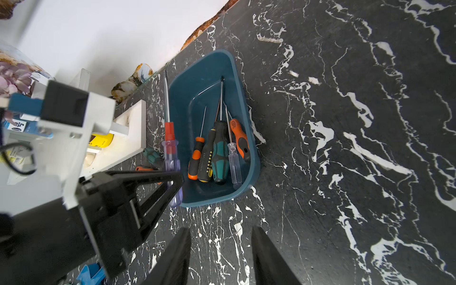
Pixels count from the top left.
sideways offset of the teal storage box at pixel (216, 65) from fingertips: Left: 1.3 cm
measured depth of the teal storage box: 32.4 cm
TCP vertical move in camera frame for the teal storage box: Up
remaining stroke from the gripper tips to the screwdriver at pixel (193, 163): 19.8 cm
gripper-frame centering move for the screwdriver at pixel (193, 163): Left: 5.5 cm and down: 8.1 cm
